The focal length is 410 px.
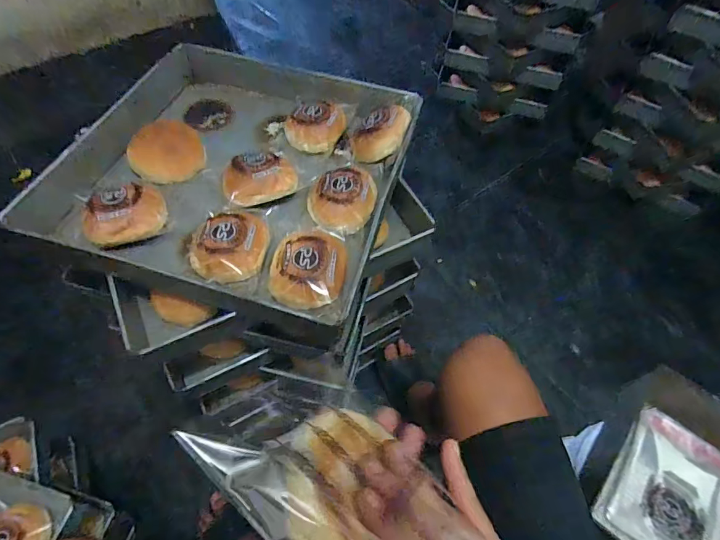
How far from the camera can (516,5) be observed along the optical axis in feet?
4.280

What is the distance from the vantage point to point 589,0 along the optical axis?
1.236 metres

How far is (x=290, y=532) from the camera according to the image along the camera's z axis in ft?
0.636

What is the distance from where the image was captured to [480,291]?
1.167 metres

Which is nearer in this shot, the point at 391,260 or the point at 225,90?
the point at 391,260

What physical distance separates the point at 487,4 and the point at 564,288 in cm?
96.2

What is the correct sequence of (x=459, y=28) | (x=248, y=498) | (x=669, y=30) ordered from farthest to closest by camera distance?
(x=459, y=28)
(x=669, y=30)
(x=248, y=498)

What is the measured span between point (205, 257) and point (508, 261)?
0.907 metres

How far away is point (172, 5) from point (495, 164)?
1.584m

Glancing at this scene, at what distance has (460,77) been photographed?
5.022ft

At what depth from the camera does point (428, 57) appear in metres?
1.573

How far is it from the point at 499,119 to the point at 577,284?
728 millimetres

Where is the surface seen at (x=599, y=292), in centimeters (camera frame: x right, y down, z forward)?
(64.3, 6.0, 110.4)

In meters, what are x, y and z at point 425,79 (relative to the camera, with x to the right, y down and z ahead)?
(0.255, -0.740, 1.599)

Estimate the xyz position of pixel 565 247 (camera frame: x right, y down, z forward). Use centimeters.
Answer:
(59.3, -6.5, 118.5)

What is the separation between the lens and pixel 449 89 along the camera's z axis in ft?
5.124

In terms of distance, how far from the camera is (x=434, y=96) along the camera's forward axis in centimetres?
159.1

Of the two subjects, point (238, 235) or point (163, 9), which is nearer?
point (238, 235)

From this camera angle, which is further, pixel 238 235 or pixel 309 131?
pixel 309 131

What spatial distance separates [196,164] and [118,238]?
161mm

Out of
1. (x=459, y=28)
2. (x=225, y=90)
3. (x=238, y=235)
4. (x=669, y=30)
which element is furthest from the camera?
(x=459, y=28)

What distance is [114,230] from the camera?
491 mm

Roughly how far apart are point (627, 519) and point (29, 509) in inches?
33.45
